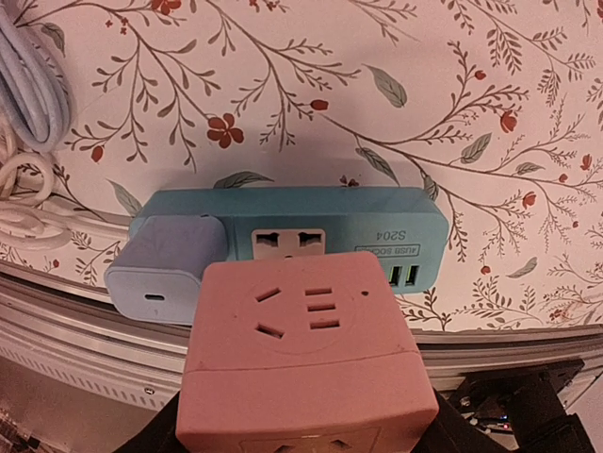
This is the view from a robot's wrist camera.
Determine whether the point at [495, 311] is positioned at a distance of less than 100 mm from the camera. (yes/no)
No.
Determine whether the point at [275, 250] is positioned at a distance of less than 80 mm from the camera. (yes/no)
No.
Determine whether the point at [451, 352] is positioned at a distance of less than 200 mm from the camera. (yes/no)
No.
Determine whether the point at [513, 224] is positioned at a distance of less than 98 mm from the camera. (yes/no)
No.
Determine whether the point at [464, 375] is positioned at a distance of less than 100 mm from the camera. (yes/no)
No.
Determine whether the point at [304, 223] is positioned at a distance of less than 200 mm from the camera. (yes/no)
Yes.
